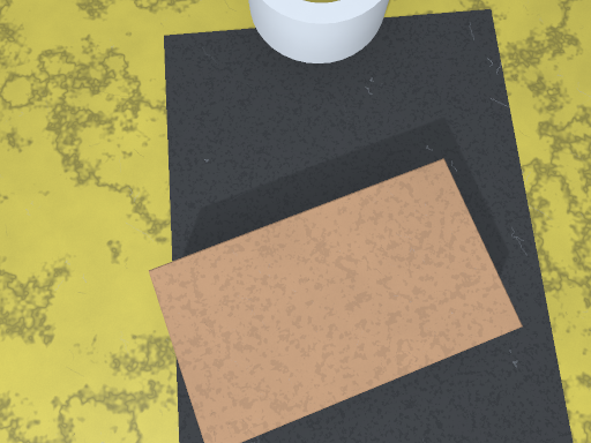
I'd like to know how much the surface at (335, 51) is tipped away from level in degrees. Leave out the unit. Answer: 90
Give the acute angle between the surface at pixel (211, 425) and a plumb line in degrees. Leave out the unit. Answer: 90
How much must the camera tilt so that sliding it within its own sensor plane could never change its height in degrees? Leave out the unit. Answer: 10
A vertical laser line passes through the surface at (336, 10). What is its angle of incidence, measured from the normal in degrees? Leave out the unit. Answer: 0
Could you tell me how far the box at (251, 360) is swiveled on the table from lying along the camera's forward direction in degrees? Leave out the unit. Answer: 69
